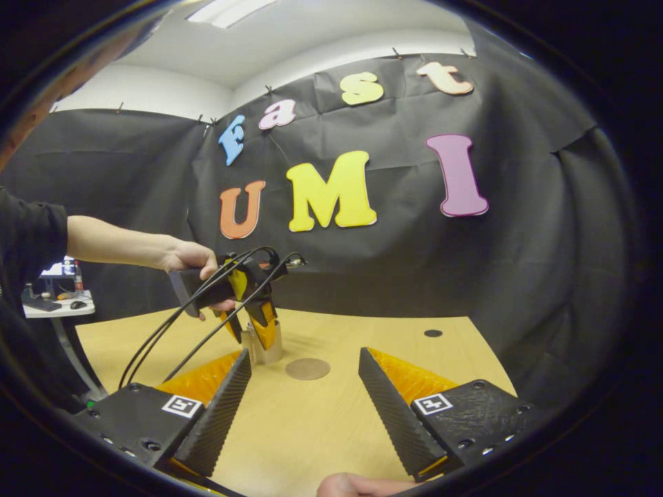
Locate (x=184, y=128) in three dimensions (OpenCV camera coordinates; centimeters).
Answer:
(-97.7, -97.8, 105.3)

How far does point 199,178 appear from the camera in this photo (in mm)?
1134

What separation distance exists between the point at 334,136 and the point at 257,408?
0.962 m

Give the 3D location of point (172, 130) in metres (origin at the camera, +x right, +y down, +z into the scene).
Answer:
(-1.029, -0.934, 0.979)

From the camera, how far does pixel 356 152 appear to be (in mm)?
722

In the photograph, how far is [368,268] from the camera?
2.268ft

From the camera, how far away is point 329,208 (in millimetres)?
762

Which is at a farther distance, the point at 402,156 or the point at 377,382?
the point at 402,156

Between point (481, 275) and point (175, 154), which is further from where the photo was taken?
point (175, 154)

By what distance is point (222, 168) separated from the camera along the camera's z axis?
3.566ft

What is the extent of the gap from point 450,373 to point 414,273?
371 millimetres

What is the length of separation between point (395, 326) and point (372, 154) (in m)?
0.636

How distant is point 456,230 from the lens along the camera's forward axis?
566mm

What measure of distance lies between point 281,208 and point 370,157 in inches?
16.47

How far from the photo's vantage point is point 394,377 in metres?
0.100

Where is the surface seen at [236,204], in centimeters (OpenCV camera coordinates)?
(-46.6, -25.2, 100.4)

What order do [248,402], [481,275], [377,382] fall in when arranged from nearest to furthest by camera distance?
1. [377,382]
2. [248,402]
3. [481,275]

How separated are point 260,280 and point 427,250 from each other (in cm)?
48.4

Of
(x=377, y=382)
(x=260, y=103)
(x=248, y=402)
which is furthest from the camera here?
(x=260, y=103)

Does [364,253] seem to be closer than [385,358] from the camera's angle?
No

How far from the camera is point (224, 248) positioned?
1015mm

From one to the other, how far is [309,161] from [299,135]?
177 mm

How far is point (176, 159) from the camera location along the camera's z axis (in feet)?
3.463
